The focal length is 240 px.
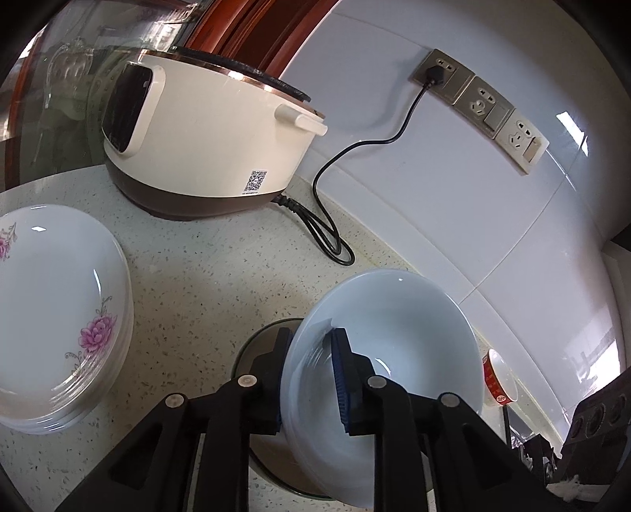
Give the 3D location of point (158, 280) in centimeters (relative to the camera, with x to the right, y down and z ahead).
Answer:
(-12.6, 0.8, 17.0)

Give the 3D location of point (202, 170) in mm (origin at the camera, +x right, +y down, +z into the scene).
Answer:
(-98, -90, 189)

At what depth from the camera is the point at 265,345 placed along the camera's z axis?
18.2cm

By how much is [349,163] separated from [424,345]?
0.353 m

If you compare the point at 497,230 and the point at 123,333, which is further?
the point at 497,230

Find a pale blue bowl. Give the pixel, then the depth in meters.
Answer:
[398, 334], 0.139 meters

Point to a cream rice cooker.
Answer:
(205,138)

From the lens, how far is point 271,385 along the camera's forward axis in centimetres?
7.7

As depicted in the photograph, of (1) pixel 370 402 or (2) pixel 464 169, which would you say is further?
(2) pixel 464 169

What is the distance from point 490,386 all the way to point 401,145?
0.412 metres

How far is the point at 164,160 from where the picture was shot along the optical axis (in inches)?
6.47

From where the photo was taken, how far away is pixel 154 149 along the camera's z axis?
0.156 m

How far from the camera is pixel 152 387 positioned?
11.3cm

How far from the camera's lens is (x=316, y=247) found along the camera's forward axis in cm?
35.4

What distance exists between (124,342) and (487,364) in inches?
16.81

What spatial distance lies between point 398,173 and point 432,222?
0.336 ft

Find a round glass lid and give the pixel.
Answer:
(264, 342)

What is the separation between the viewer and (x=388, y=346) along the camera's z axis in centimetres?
14.1

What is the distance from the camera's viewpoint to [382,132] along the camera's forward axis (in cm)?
35.2

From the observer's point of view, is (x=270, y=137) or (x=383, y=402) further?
(x=270, y=137)
